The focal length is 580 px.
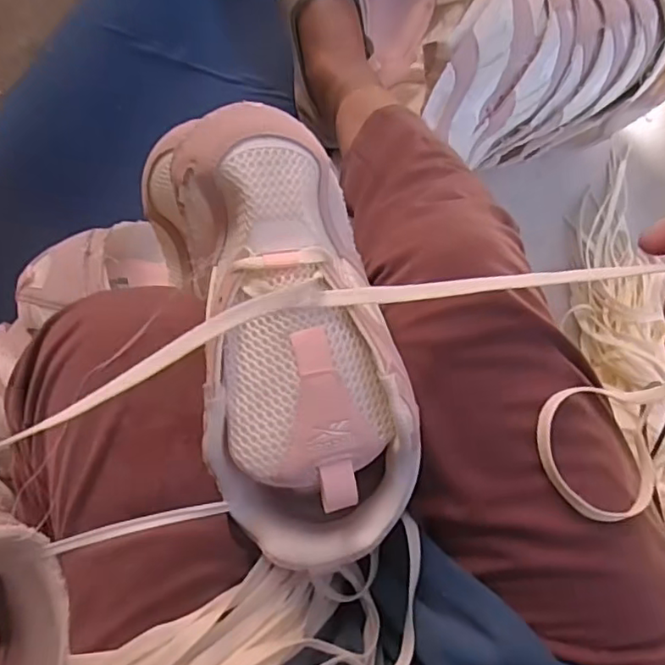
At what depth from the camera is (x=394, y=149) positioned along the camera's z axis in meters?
0.407

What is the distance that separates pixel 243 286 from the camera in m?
0.263

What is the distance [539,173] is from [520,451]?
517mm

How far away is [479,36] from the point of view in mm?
527

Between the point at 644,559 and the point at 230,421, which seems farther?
the point at 644,559

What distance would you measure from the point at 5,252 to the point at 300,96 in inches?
14.31

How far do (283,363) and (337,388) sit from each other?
0.026 m

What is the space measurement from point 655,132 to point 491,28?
0.304 m

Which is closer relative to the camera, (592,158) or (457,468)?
(457,468)

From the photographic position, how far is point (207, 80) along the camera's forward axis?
66.4cm

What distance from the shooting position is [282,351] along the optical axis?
0.847 feet

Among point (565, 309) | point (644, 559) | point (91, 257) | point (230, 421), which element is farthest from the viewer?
point (565, 309)

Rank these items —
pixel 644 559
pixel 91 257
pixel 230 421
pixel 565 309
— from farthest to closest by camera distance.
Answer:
pixel 565 309 → pixel 91 257 → pixel 644 559 → pixel 230 421

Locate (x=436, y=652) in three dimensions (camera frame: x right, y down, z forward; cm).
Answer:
(5.4, 16.4, 29.8)

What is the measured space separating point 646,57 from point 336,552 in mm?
584

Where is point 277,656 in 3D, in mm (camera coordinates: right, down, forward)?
(-26, 156, 279)

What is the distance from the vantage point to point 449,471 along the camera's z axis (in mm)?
284

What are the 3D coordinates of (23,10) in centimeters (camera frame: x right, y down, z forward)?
(-36.8, -38.3, 69.1)

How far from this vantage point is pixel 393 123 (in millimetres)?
448

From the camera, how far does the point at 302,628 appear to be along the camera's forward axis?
29.6 cm

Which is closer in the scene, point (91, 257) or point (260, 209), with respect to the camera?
point (260, 209)

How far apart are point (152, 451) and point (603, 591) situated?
0.754ft

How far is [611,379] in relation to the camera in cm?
64.9
